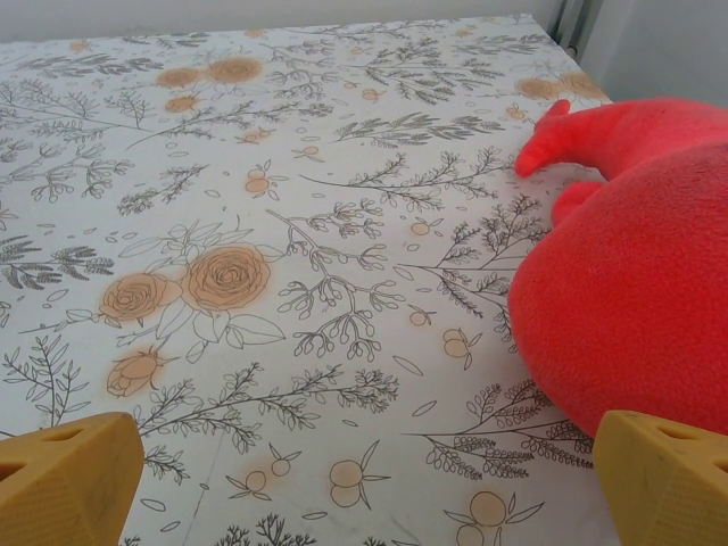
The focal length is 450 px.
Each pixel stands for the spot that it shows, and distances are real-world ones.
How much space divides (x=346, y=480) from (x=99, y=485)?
87mm

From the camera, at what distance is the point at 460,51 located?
1.181 feet

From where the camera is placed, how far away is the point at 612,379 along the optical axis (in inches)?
4.72

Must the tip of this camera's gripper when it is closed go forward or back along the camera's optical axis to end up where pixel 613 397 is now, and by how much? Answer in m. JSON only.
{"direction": "forward", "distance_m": 0.027}

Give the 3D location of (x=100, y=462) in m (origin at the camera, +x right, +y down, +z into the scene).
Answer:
(-0.049, 0.035, 0.082)

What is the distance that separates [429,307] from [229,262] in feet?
0.316

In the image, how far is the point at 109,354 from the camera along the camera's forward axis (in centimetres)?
18.1

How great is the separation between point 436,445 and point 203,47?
1.155 feet

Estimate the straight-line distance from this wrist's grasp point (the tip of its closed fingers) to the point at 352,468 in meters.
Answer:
0.069

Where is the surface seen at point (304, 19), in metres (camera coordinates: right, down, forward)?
(-0.057, -0.234, 0.414)

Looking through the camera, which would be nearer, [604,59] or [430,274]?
[430,274]

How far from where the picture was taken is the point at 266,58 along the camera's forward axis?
1.142ft

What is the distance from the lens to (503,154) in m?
0.271

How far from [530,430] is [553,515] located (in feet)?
0.092

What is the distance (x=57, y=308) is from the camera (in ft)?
0.639

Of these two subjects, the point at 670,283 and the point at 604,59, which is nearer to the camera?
the point at 670,283

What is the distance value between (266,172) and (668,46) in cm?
37.4

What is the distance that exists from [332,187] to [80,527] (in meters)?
0.198

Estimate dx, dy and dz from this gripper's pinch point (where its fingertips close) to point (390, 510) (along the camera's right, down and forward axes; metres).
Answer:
(0.008, 0.044, 0.052)

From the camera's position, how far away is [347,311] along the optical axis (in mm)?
196

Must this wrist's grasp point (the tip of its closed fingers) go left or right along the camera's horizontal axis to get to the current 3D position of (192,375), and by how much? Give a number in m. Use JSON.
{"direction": "left", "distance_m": 0.068}

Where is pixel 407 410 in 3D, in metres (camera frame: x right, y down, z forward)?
(0.016, 0.052, 0.167)

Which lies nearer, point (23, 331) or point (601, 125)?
point (23, 331)

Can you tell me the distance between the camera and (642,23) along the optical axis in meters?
0.408

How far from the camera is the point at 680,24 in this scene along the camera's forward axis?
1.233 ft

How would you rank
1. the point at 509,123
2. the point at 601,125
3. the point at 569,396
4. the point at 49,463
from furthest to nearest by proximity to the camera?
the point at 509,123
the point at 601,125
the point at 569,396
the point at 49,463

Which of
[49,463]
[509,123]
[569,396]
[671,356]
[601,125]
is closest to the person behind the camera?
[49,463]
